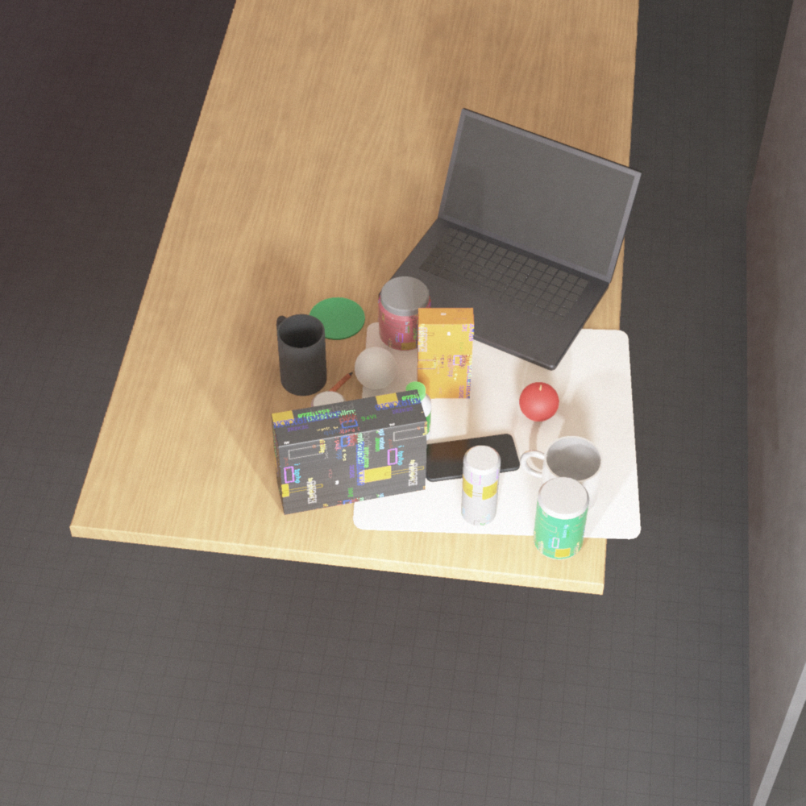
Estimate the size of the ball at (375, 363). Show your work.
True size ≈ 6.4 cm
Opposite edges: (375, 347), (375, 388)
Apparent size = 388 − 347 = 41 px
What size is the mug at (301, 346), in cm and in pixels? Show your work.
True size ≈ 12.8 cm
Opposite edges: (299, 314), (304, 394)
Apparent size = √((304 − 299)² + (394 − 314)²) = 80 px
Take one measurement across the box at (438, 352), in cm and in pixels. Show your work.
True size ≈ 8.3 cm
Opposite edges: (417, 352), (471, 353)
Apparent size = √((471 − 417)² + (353 − 352)²) = 54 px
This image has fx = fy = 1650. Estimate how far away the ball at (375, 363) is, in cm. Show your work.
Depth = focal length × true size / apparent size = 1650 × 6.4 / 41 = 257.6 cm
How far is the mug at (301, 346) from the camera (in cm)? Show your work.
Depth = focal length × true size / apparent size = 1650 × 12.8 / 80 = 264.0 cm
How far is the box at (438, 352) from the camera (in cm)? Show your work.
Depth = focal length × true size / apparent size = 1650 × 8.3 / 54 = 253.6 cm
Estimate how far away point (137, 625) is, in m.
3.080
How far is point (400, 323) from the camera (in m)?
2.624
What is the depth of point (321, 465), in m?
2.397
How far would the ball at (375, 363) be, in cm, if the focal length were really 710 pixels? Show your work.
Depth = focal length × true size / apparent size = 710 × 6.4 / 41 = 110.8 cm
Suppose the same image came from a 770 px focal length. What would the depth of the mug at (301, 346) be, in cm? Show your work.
Depth = focal length × true size / apparent size = 770 × 12.8 / 80 = 123.2 cm
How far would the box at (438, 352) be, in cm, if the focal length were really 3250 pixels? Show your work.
Depth = focal length × true size / apparent size = 3250 × 8.3 / 54 = 499.5 cm
